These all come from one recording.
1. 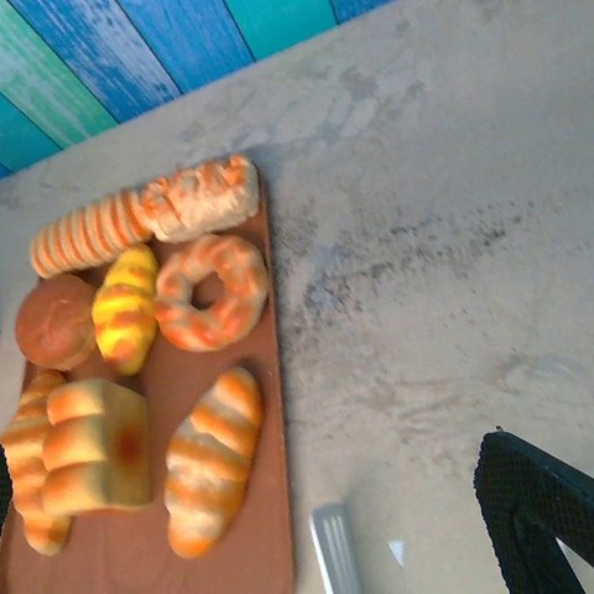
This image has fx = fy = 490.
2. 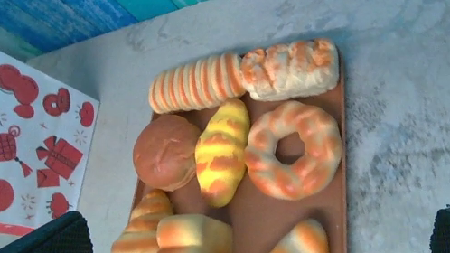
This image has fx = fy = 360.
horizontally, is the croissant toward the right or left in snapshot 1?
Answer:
Left
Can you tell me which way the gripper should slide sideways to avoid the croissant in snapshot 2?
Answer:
Right
